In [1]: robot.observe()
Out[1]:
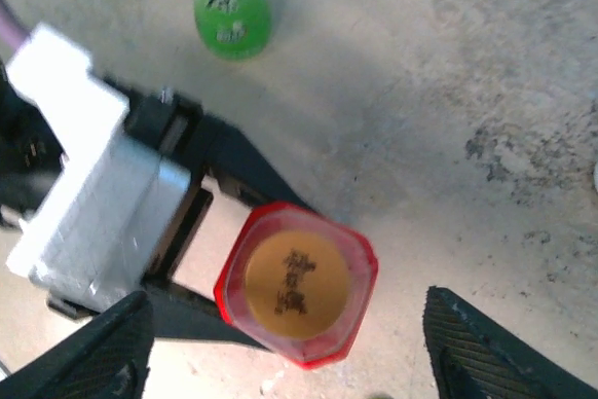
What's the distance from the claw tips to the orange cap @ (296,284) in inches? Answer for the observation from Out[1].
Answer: 0.5 inches.
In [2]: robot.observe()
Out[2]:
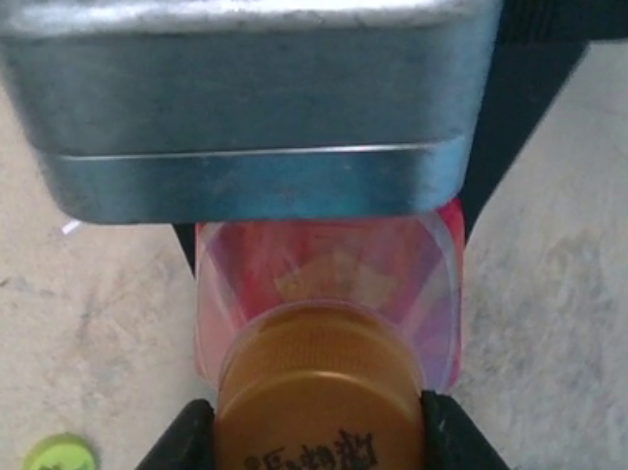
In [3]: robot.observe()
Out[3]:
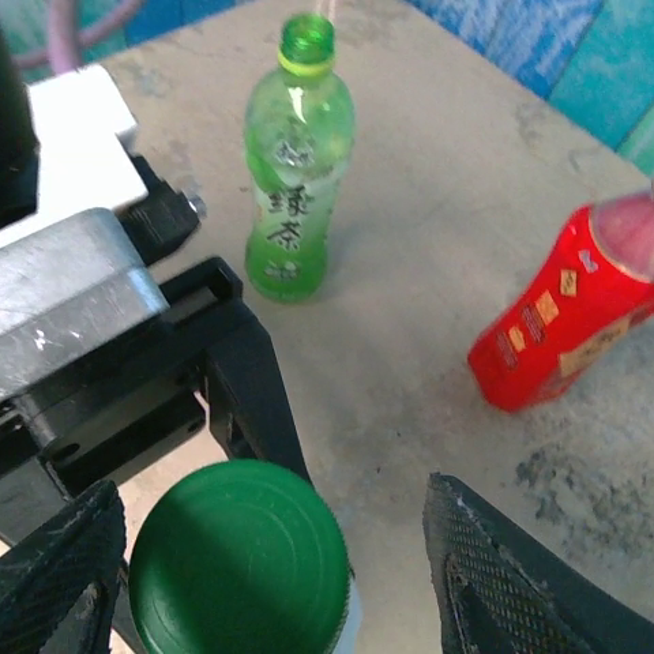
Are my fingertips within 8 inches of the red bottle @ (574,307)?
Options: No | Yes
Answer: No
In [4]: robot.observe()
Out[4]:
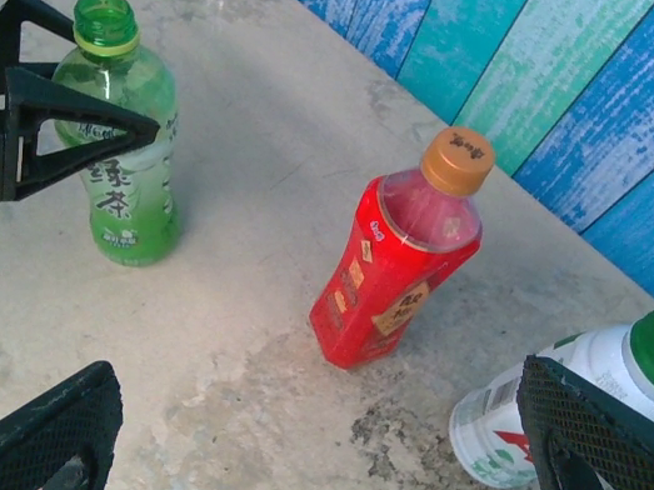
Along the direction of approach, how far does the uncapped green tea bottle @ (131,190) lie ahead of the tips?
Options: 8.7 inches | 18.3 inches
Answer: 8.7 inches
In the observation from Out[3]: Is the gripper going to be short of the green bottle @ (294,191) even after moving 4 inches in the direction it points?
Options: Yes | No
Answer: Yes
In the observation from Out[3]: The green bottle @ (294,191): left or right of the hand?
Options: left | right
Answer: right
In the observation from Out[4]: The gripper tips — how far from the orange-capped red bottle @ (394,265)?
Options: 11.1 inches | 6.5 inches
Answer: 6.5 inches
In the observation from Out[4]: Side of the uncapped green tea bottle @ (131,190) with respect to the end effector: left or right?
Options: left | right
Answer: left
